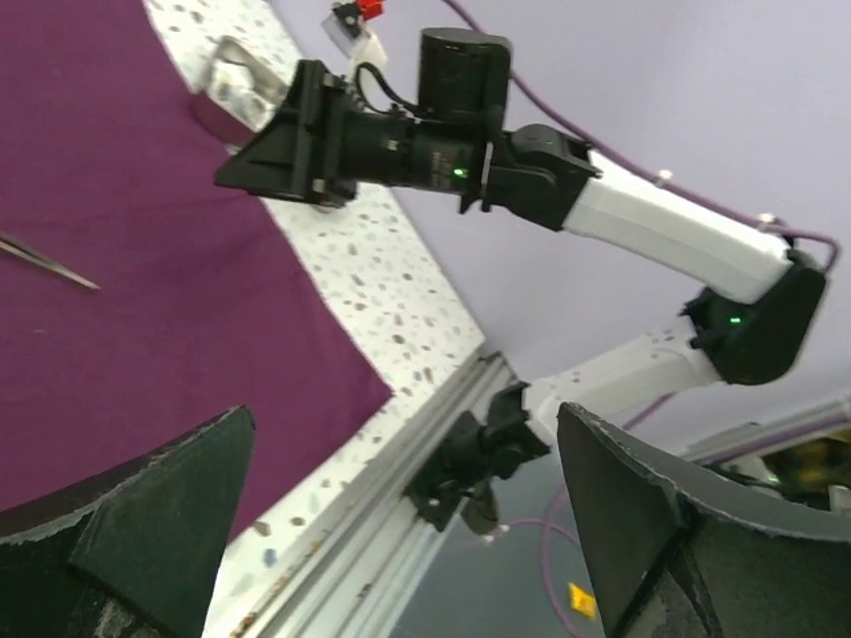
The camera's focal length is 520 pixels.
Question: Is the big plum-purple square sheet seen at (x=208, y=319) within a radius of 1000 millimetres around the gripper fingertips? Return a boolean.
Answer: True

